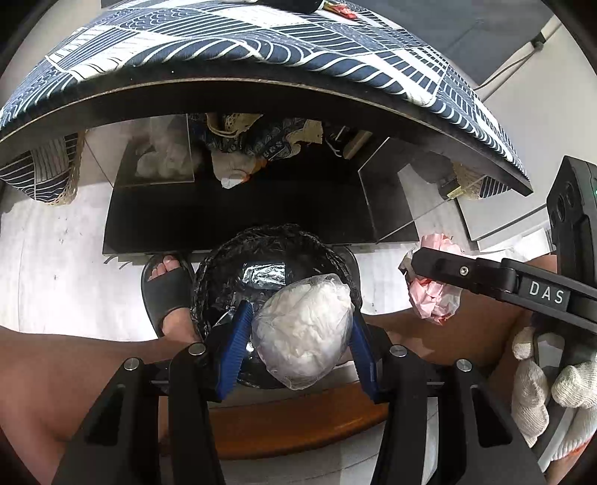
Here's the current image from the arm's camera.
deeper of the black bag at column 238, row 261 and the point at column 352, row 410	The black bag at column 238, row 261.
